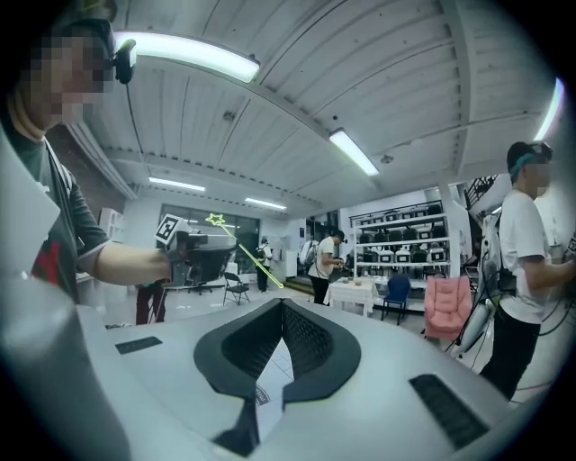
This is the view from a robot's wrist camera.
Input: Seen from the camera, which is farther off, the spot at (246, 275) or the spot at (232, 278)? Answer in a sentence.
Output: That would be the spot at (246, 275).
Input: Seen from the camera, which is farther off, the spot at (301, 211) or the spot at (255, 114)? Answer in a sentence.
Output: That would be the spot at (301, 211).
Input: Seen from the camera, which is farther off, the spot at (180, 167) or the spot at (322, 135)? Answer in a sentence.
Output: That would be the spot at (180, 167).
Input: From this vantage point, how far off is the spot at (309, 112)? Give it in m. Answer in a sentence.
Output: The depth is 1.36 meters.
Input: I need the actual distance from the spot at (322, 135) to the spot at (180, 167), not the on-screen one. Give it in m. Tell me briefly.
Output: 2.60 meters or so.
